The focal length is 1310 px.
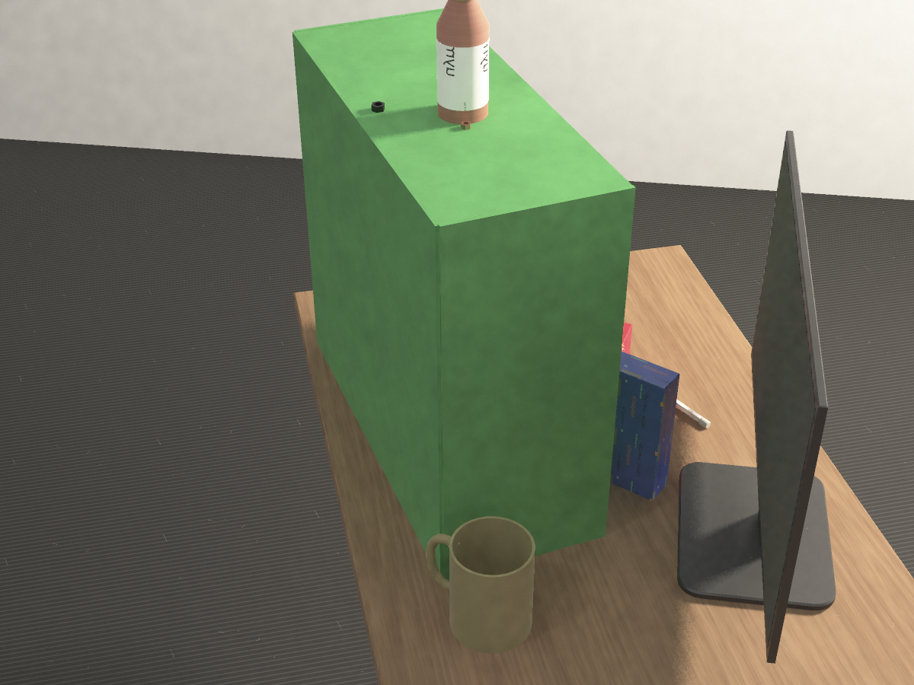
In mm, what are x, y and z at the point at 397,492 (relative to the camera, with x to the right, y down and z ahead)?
(-70, 177, 1544)

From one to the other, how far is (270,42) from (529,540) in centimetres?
289.7

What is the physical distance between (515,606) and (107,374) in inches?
83.85

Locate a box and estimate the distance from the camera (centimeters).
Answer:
(643,426), 149.5 centimeters

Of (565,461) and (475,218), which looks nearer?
(475,218)

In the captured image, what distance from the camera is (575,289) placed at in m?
1.278

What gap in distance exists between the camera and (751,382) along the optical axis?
1734 mm

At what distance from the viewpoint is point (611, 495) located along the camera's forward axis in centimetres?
155.6

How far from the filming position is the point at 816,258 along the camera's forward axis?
12.032 ft

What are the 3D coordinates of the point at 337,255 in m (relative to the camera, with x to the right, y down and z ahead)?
(-0.144, -0.105, 1.577)

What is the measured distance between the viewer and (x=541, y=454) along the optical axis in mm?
1388

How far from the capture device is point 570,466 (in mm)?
1415

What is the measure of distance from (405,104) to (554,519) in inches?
18.94

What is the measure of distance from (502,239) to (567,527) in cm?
40.5

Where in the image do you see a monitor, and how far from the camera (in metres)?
[781,450], 1.274 metres

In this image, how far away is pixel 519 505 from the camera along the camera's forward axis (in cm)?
141.8

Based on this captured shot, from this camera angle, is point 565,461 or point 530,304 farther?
point 565,461

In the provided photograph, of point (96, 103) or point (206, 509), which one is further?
point (96, 103)

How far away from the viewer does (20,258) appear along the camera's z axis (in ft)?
12.072
